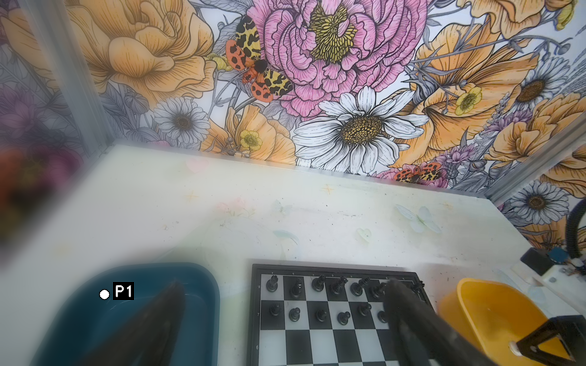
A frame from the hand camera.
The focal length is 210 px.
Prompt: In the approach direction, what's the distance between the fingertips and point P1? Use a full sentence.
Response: Projected onto the approach axis, the distance from the fingertips to point P1 comes to 112 millimetres.

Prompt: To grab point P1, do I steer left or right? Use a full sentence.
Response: Compared with the jaws, point P1 is off to the left.

